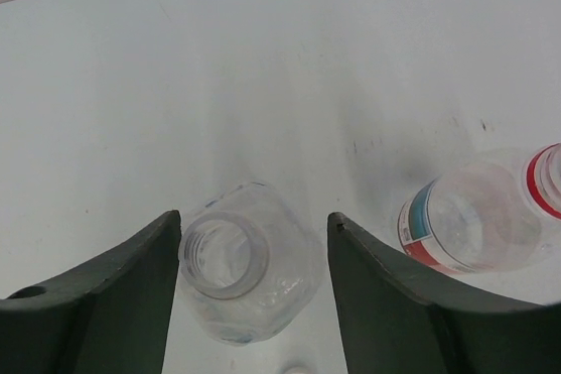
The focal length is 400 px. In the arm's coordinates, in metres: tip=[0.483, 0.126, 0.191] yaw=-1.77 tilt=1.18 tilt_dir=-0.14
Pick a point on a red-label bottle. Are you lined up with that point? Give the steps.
Red-label bottle: at (478, 225)
Spot straight below the gripper: (283, 259)
Offset right in the picture ≈ 0.103 m
Offset up in the picture ≈ 0.005 m
Picture right, in the arm's axes = (cos(yaw), sin(yaw)) = (cos(-1.77), sin(-1.77)) = (-0.198, -0.980)
Picture up, in the arm's axes = (-sin(yaw), cos(yaw)) = (0.980, -0.198)
Move = offset right × picture right + offset up × picture up = 0.103 × (-0.198, -0.980) + 0.005 × (0.980, -0.198) = (-0.015, -0.102) m
New position = tip + move = (0.483, 0.126) + (-0.015, -0.102) = (0.468, 0.024) m
Length of the move = √((-0.015)² + (-0.102)²) = 0.103 m
Lined up (within 0.02 m)? 0.103 ≥ 0.02, so no
